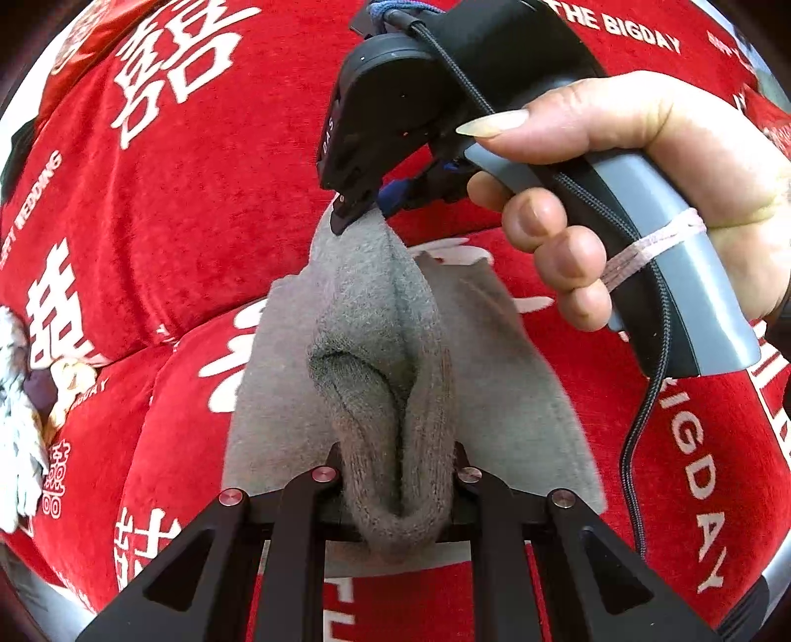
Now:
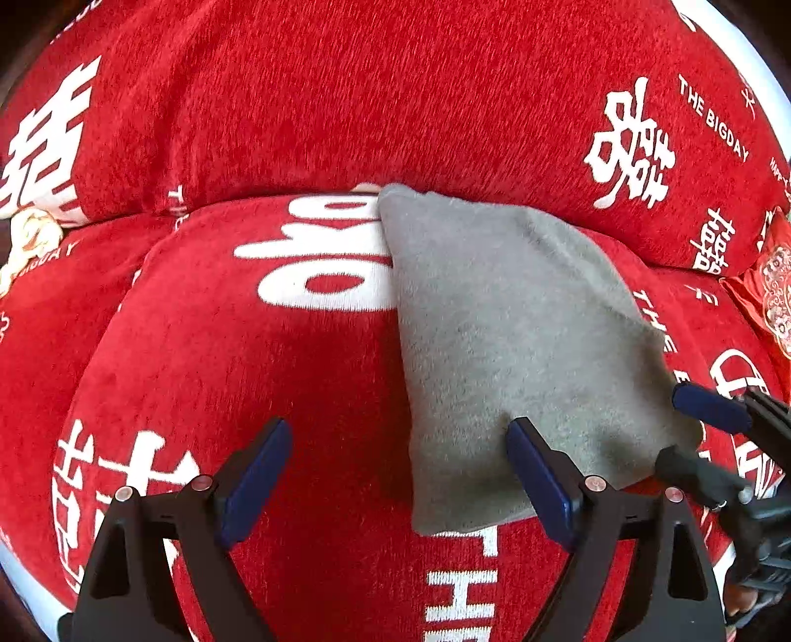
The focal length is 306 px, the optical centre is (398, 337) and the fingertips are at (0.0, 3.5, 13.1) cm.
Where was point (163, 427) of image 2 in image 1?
[164, 505]
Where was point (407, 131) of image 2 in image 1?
[280, 231]
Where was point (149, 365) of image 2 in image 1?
[157, 465]
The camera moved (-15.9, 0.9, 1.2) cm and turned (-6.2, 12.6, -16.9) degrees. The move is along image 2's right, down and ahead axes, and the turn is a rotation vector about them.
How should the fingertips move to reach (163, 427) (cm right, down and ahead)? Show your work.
In image 1: (164, 505)
Lens distortion: too large to triangulate
Depth by eye ≈ 14.6 cm
Right of the camera ≈ -14.9 cm
Down from the camera ≈ 5.8 cm
From the fingertips = (right, down, depth) − fingertips = (-14.9, 5.8, 14.6) − (0.0, 3.5, 13.1) = (-14.9, 2.3, 1.5) cm
Would the fingertips close on that exact spot? no
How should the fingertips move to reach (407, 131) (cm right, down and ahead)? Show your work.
In image 1: (280, 231)
Lens distortion: too large to triangulate
Depth by eye ≈ 25.2 cm
Right of the camera ≈ 0.9 cm
Down from the camera ≈ -20.3 cm
From the fingertips = (right, down, depth) − fingertips = (0.9, -20.3, 25.2) − (0.0, 3.5, 13.1) = (0.9, -23.8, 12.1) cm
Would the fingertips close on that exact spot? no
